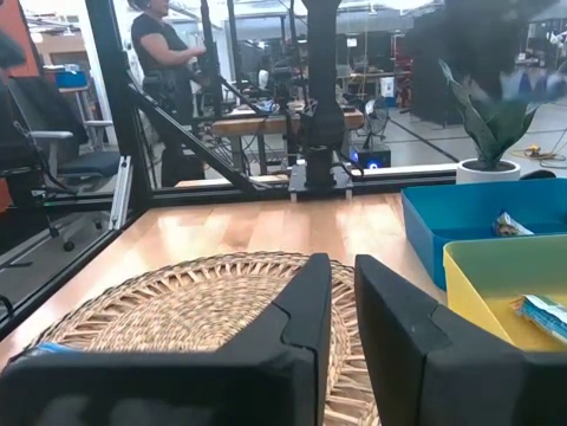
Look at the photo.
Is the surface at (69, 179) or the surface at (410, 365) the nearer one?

The surface at (410, 365).

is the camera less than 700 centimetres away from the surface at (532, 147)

Yes.

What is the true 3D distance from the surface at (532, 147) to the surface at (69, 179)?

453 centimetres.

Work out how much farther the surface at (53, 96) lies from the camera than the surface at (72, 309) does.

260 centimetres.

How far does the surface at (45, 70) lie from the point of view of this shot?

314 centimetres.

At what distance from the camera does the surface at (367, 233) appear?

59 centimetres.

